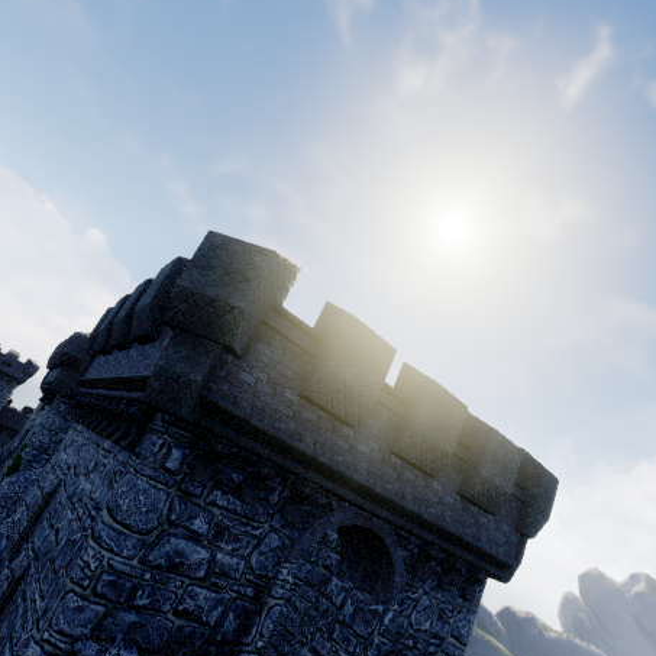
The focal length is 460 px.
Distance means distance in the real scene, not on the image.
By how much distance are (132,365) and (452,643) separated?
10.3m

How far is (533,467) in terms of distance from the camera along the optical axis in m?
12.6

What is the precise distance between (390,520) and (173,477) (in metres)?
4.73

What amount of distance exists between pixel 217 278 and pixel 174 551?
463 cm

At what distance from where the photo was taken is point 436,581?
1081 cm

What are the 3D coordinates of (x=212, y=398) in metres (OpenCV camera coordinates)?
(-1.90, 1.21, 7.66)

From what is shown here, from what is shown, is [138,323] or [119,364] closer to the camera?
[138,323]

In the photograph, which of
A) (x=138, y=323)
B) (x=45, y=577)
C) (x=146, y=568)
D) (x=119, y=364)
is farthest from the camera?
(x=119, y=364)

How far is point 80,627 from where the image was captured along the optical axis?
6702mm

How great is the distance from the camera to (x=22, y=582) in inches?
358

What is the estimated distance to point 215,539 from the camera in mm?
7952

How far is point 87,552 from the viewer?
7.18 meters

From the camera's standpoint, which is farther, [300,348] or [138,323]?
[138,323]

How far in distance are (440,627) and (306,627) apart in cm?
471

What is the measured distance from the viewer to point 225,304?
25.3 feet

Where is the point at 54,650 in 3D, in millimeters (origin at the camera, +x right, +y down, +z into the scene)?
(-4029, 4780, 6544)

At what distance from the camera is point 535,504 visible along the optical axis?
478 inches

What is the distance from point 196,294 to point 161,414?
2252 millimetres

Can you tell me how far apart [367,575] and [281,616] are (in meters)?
5.67

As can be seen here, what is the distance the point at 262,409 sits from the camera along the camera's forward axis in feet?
26.9

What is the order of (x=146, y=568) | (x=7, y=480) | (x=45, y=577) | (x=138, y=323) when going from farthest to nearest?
1. (x=7, y=480)
2. (x=138, y=323)
3. (x=45, y=577)
4. (x=146, y=568)

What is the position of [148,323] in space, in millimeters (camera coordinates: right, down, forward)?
(-3591, -31, 9528)

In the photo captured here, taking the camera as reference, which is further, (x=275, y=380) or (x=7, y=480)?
(x=7, y=480)
